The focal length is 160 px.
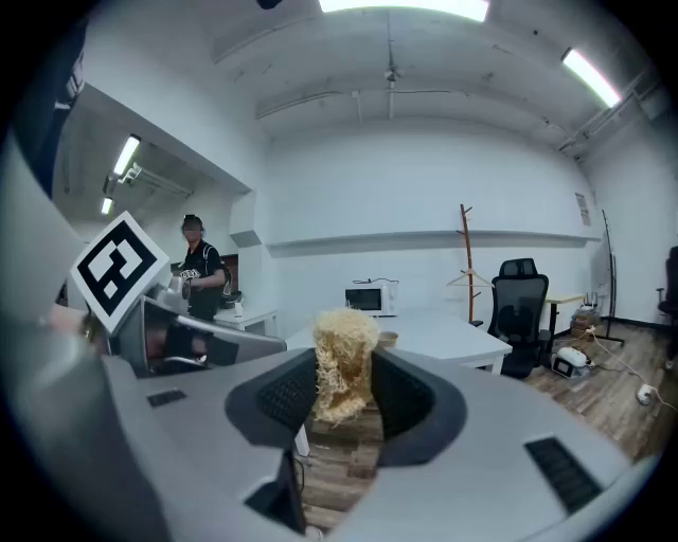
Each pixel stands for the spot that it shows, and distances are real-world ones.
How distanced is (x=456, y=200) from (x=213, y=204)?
11.167 feet

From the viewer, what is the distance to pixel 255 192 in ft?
5.411

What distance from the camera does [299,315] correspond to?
1.783m

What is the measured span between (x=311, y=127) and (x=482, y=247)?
2.630 metres

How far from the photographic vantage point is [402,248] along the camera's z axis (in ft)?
5.207

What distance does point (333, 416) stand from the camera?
0.314 feet

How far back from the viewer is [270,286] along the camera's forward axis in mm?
1822

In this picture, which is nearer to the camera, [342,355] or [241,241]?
[342,355]

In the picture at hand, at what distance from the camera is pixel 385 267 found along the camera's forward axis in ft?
5.290

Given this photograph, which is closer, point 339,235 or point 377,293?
point 377,293

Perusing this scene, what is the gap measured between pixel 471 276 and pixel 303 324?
1.808 m

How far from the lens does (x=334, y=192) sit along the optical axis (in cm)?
163.9

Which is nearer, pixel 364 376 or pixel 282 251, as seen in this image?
pixel 364 376

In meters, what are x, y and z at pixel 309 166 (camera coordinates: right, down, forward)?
(-0.396, -1.243, 1.732)

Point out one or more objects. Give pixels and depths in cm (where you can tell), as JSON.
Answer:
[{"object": "bowl", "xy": [389, 340]}, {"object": "scrubber", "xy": [341, 366], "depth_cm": 10.1}]

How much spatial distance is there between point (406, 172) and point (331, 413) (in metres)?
1.931

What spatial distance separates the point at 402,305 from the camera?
154.8cm

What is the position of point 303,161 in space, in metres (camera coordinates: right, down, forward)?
(-0.489, -1.351, 1.759)
